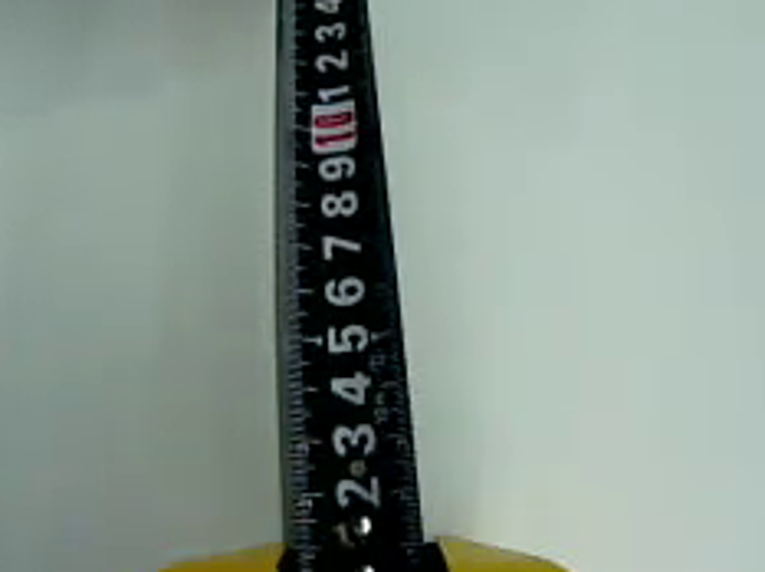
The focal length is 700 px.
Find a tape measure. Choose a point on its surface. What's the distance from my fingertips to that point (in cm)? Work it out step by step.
Where the fingertips would meet: pixel (362, 538), depth ≈ 12.5 cm
Tape measure: pixel (356, 527), depth ≈ 11.4 cm
Ahead = object depth − fingertip depth = 11.4 − 12.5 = -1.1 cm
Right of the fingertips ≈ -0.2 cm
Down from the fingertips ≈ -0.8 cm
Distance = √(ahead² + right² + down²) = √((-1.1)² + (-0.2)² + (-0.8)²) = 1.4 cm
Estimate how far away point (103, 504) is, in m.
0.138
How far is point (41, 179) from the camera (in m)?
0.177
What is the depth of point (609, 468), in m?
0.132
